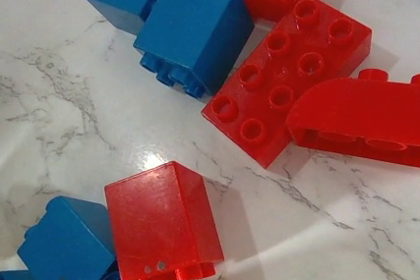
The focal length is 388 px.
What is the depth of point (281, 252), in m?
0.15
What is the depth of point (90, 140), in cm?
20.1
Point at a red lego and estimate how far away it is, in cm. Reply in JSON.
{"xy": [161, 223], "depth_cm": 14.0}
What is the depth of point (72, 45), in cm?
22.1
